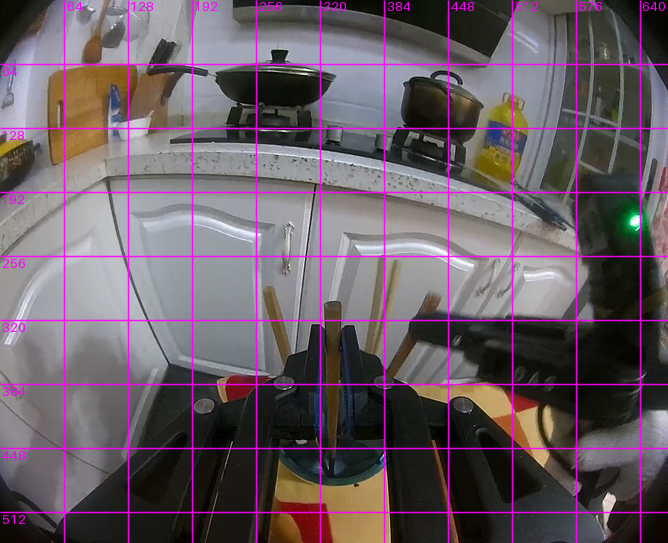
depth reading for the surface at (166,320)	24.1 in
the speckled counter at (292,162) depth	14.0 in
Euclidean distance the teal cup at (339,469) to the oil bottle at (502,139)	40.1 in
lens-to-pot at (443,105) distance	18.8 in
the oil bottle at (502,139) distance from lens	26.6 in
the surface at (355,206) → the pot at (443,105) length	14.6 in
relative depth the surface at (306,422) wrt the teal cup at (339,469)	-4.0 in
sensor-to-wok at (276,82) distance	17.8 in
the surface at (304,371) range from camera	3.5 in
